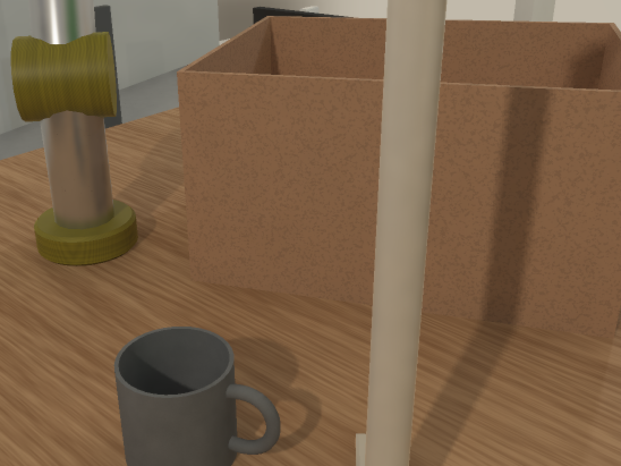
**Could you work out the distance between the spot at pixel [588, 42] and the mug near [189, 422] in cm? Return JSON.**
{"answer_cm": 63.9}

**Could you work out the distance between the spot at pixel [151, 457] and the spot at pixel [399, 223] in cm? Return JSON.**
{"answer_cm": 24.9}

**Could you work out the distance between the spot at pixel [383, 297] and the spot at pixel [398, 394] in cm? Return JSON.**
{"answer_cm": 6.0}

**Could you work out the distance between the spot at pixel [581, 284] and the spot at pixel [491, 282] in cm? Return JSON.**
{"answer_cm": 7.4}

